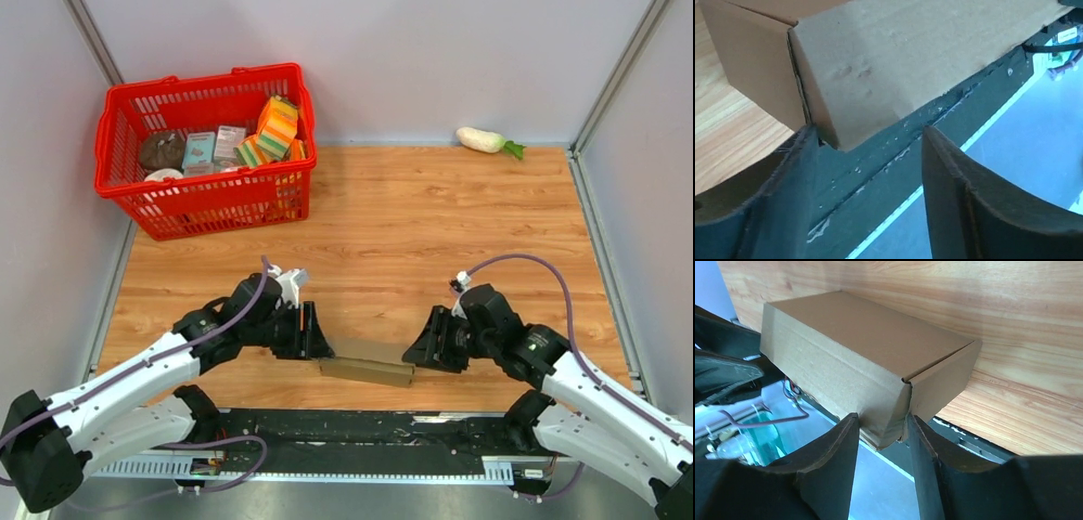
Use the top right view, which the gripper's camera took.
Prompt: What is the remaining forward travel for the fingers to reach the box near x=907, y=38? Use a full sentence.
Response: Projected onto the approach axis, the distance from the fingertips to the box near x=907, y=38 comes to 33mm.

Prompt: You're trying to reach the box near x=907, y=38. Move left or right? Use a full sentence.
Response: From the hand's current position, the box near x=907, y=38 is to the right.

